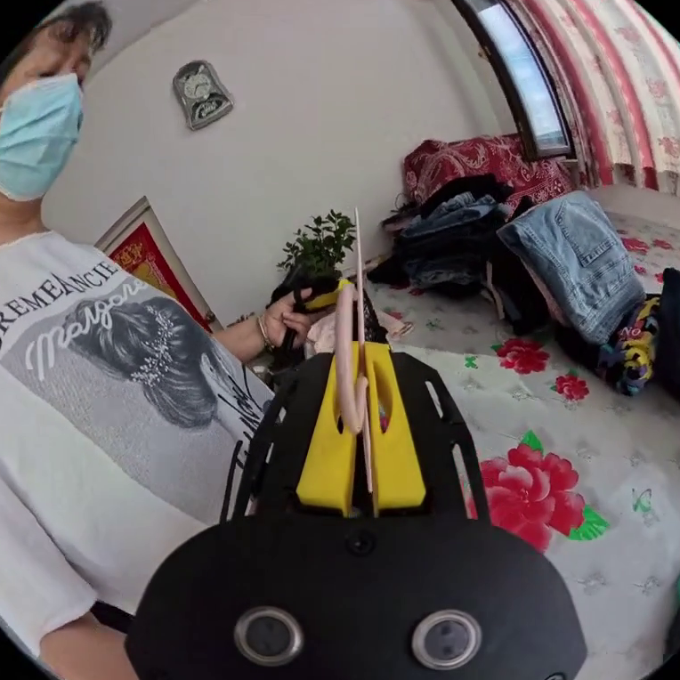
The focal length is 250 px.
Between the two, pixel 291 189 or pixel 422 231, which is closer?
pixel 422 231

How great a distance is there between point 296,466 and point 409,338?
72.8 centimetres

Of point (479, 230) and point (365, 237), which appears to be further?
point (365, 237)

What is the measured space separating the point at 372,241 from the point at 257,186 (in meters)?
0.773

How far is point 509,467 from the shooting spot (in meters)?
0.332

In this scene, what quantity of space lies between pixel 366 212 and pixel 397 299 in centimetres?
73.9

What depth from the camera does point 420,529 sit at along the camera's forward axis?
44 mm

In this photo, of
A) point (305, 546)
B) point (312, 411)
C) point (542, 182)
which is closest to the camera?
point (305, 546)

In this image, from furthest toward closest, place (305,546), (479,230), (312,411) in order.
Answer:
1. (479,230)
2. (312,411)
3. (305,546)

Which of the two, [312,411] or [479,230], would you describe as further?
[479,230]

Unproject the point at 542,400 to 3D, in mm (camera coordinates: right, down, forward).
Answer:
(411, 118, 397)

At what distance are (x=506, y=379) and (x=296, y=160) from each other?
58.83 inches

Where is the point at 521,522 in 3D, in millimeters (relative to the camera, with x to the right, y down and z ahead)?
(272, 273, 252)

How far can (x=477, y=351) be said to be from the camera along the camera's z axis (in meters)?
0.594

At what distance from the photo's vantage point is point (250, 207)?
4.256 ft

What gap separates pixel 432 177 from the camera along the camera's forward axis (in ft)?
3.736

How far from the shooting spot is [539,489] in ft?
0.907

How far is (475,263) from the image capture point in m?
0.713

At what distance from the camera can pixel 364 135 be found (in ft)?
4.006

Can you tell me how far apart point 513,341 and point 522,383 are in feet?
0.502

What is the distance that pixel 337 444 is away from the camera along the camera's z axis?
0.233 feet

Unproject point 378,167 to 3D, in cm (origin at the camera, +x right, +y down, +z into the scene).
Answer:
(22.9, -105.4, 131.5)

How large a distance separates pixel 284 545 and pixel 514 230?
0.599 metres
